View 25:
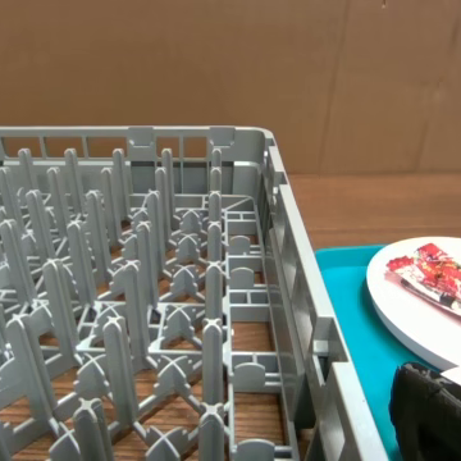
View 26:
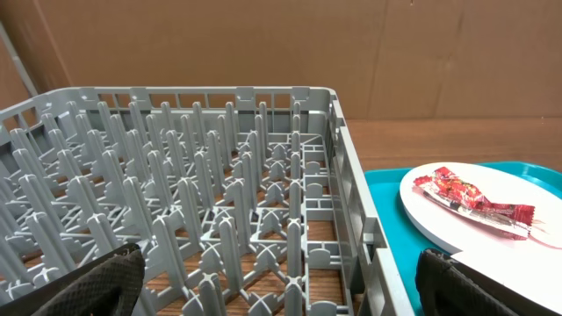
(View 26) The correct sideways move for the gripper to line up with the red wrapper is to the right.
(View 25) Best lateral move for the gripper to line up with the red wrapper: right.
